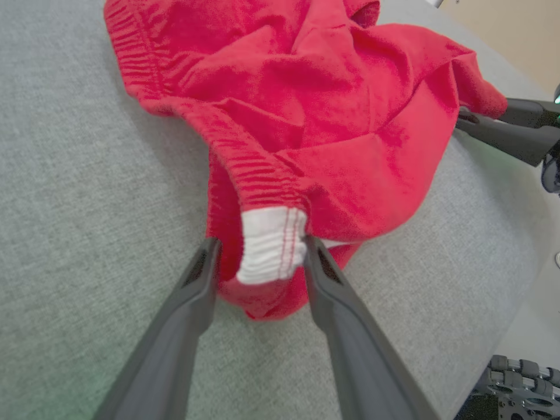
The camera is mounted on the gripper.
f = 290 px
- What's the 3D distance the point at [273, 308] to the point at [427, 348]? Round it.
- 8 cm
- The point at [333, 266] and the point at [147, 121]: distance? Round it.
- 10 cm
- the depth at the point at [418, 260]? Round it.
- 15 cm
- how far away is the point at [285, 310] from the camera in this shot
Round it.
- 11 cm
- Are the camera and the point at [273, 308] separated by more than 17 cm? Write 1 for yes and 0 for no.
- 0
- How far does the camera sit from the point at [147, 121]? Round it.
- 13 cm
